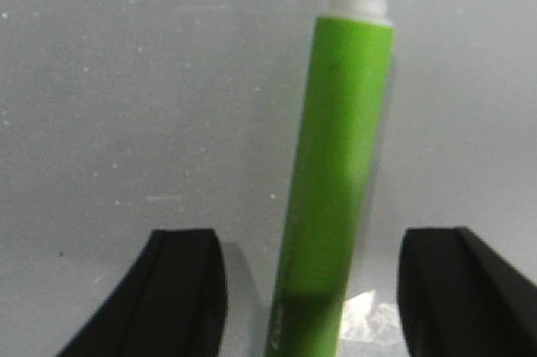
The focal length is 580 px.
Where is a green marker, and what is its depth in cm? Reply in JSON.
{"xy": [349, 62], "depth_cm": 10.7}
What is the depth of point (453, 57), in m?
0.12
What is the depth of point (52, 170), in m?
0.12
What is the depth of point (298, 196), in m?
0.11
